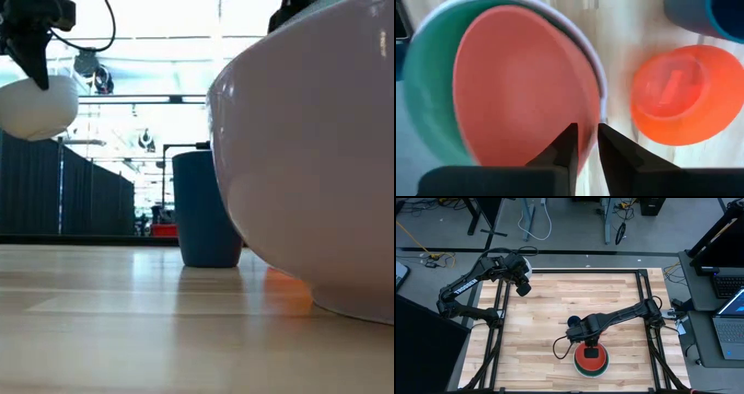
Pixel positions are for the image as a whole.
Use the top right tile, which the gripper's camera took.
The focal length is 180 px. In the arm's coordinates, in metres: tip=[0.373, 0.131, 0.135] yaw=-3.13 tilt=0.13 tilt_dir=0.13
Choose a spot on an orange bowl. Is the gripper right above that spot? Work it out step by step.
Orange bowl: at (684, 94)
Going straight down, the gripper lands at: (591, 76)
Offset right in the image ≈ 0.124 m
Offset up in the image ≈ -0.022 m
Image right, in the arm's axes = (cos(yaw), sin(yaw)) = (cos(-3.13), sin(-3.13)) = (-1.000, -0.012)
Image up, in the arm's axes = (-sin(yaw), cos(yaw)) = (0.012, -1.000)
Move = offset right × image right + offset up × image up = 0.124 × (-1.000, -0.012) + (-0.022) × (0.012, -1.000) = (-0.124, 0.021) m
Target = tip + move = (0.373, 0.131) + (-0.124, 0.021) = (0.249, 0.152) m
Distance to move = √((-0.124)² + 0.021²) = 0.126 m
Lined up (within 0.02 m)? 0.126 ≥ 0.02, so no
